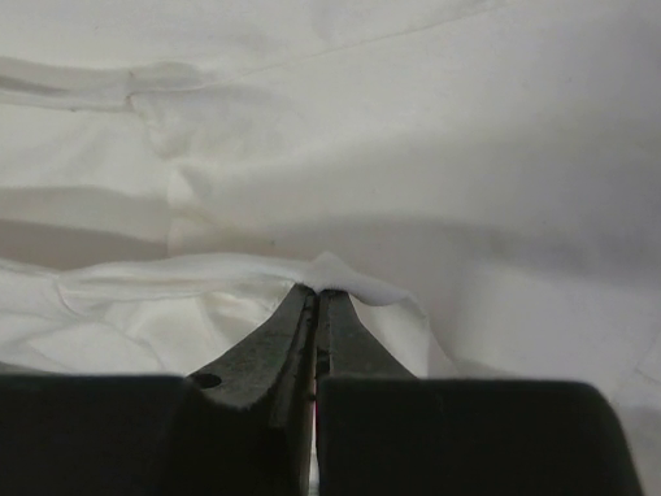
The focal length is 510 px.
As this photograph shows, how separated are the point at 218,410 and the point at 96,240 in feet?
0.696

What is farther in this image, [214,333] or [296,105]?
[214,333]

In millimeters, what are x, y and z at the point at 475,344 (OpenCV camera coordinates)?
(58, 38, 204)

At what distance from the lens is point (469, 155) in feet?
0.580

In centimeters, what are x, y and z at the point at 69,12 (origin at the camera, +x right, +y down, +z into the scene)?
(-10.1, -9.2, 19.4)

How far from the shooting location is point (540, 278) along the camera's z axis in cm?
18.6

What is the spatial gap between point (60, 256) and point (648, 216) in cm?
24.5

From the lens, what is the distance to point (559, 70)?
159 mm

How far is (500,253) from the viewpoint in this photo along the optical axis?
0.186 metres

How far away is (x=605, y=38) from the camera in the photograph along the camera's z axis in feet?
0.499

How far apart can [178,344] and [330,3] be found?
6.25 inches

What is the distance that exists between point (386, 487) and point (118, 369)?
24.2 cm

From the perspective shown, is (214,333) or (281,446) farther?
(214,333)

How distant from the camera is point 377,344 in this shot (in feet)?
0.308

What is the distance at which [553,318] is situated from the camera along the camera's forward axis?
7.48 inches

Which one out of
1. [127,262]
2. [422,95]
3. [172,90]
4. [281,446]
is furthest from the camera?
[127,262]

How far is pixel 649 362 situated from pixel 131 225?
0.214 m

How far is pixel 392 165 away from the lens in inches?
7.28

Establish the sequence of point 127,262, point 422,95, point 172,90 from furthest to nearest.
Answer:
point 127,262 → point 172,90 → point 422,95

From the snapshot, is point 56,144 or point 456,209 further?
point 56,144

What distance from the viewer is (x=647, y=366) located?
0.188 metres

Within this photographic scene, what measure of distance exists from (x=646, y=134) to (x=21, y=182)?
0.252 metres

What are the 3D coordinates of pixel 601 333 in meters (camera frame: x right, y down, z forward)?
(0.100, 0.031, 0.187)
